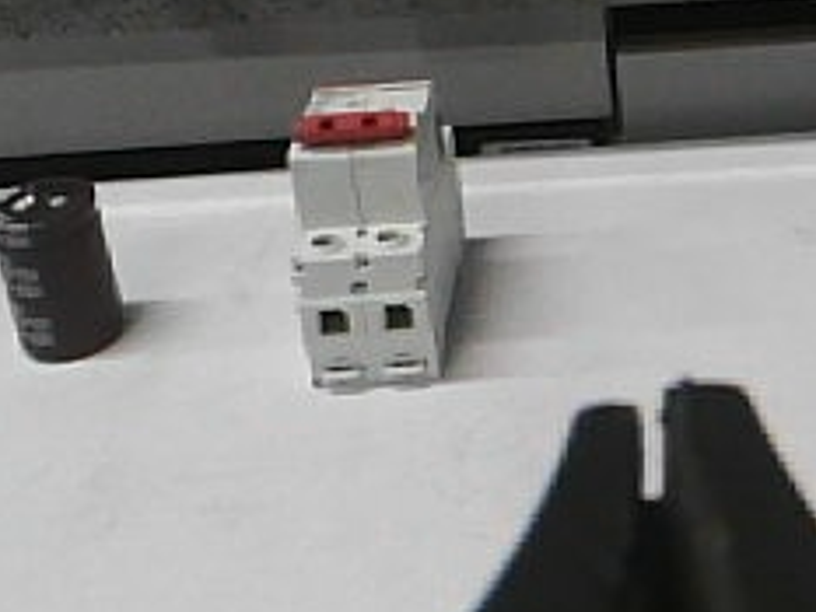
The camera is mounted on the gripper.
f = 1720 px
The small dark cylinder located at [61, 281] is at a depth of 49 cm.
